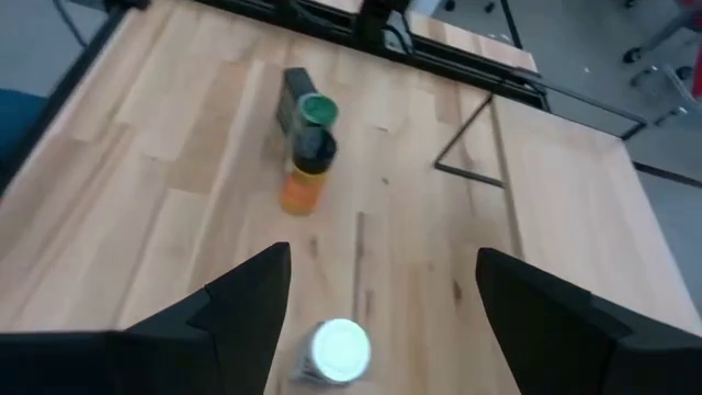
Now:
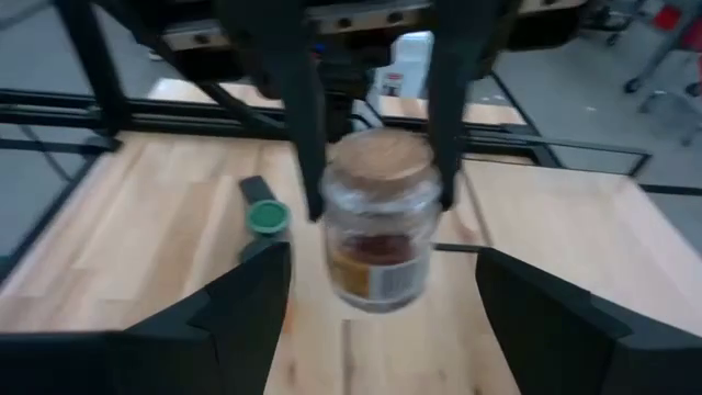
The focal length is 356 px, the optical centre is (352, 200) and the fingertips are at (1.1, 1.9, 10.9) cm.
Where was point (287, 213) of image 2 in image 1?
[336, 110]
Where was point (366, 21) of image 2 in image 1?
out of view
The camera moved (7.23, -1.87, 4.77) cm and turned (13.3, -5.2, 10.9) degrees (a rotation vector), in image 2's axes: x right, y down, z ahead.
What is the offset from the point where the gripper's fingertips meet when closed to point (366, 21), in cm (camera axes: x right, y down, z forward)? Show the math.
Same point in image 1: out of view, so can't triangulate
Depth by eye ≈ 14.1 cm
Right of the camera = (x - centre x) × depth / focal length = (366 - 352) × 14.1 / 356 = 0.6 cm
Down from the camera = (y - centre y) × depth / focal length = (21 - 200) × 14.1 / 356 = -7.1 cm
Offset = (right, down, depth) - fingertips = (0.6, -7.1, 14.1) - (1.1, 1.9, 10.9) = (-0.5, -9.0, 3.2) cm
Between the fingers? no
